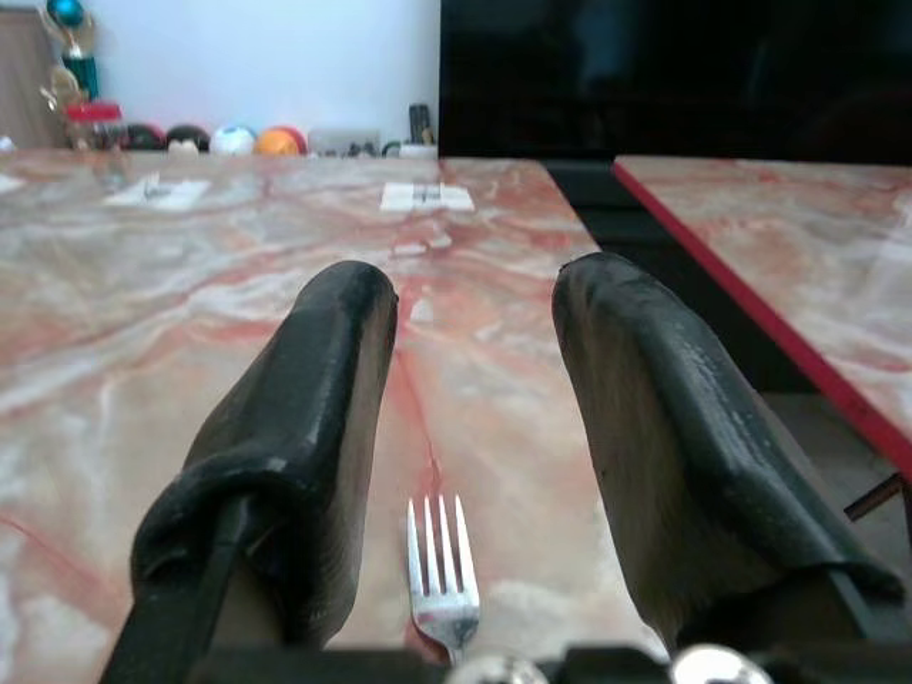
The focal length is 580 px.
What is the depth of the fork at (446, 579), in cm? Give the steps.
Physical size ~ 2.4 cm
Edge pixels: (409, 583), (474, 577)
Size in pixels = sqrt((474 - 409)**2 + (583 - 577)**2) = 65 px
Depth = focal length * physical size / size in pixels = 580 * 2.4 / 65 = 21.4 cm
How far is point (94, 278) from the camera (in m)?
0.433
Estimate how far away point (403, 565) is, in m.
0.215
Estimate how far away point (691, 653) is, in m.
0.064
